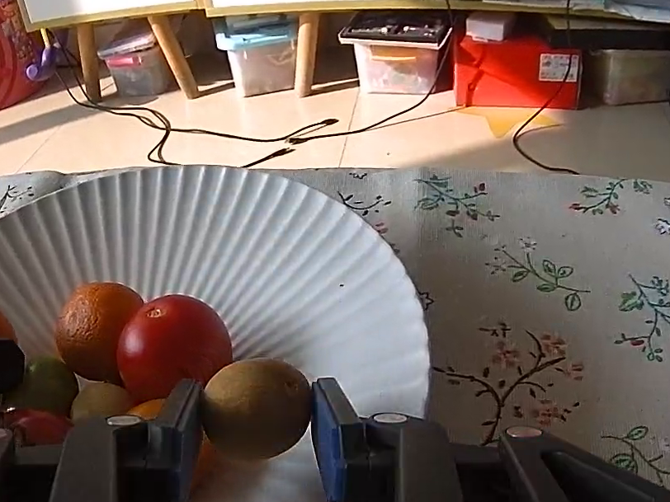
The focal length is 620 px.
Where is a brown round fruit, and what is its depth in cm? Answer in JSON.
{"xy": [257, 402], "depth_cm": 12.9}
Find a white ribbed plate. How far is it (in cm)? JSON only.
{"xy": [303, 283], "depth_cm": 21.8}
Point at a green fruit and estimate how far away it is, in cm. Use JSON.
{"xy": [101, 398], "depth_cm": 19.3}
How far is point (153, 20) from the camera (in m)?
1.079
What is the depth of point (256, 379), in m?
0.133
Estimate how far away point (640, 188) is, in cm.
25.5
